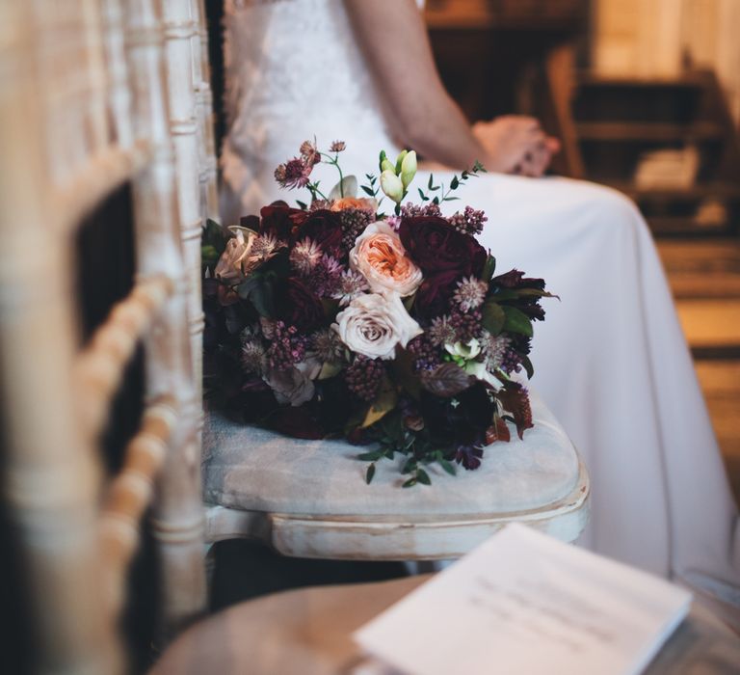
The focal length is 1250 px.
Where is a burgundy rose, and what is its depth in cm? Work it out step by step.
Position in the image: (441, 247)
Edges: (399, 228), (483, 265)
Apparent span = √((483 − 399)² + (265 − 228)²) = 92 px
Physical span ≈ 9.0 cm
Depth = focal length × physical span / apparent span = 1250 × 9.0 / 92 = 122.3 cm
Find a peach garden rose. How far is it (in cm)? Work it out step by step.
Position in the image: (384, 260)
Edges: (362, 232), (410, 294)
Apparent span = √((410 − 362)² + (294 − 232)²) = 78 px
Physical span ≈ 7.7 cm
Depth = focal length × physical span / apparent span = 1250 × 7.7 / 78 = 123.4 cm
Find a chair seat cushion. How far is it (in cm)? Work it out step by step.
Position in the image: (345, 488)
Edges: (203, 473), (576, 476)
Apparent span = √((576 − 203)² + (476 − 473)²) = 373 px
Physical span ≈ 36.1 cm
Depth = focal length × physical span / apparent span = 1250 × 36.1 / 373 = 121.0 cm
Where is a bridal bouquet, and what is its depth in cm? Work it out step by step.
Position in the image: (368, 318)
Edges: (203, 240), (527, 396)
Apparent span = √((527 − 203)² + (396 − 240)²) = 360 px
Physical span ≈ 35.8 cm
Depth = focal length × physical span / apparent span = 1250 × 35.8 / 360 = 124.3 cm
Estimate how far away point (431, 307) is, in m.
1.226
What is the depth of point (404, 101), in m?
1.731
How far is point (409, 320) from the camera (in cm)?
121.1
